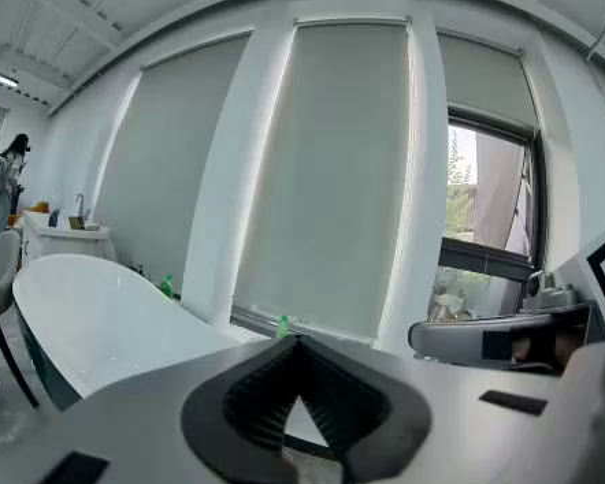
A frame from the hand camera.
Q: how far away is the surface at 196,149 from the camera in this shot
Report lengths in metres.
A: Estimated at 1.195 m.
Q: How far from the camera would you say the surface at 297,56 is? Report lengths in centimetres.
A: About 106.6 cm.
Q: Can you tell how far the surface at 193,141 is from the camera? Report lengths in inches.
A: Approximately 47.5 in.
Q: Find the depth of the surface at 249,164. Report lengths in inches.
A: I'd estimate 39.7 in.
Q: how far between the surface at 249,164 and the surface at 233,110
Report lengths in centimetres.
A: 32.3 cm
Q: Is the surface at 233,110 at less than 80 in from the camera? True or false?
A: true
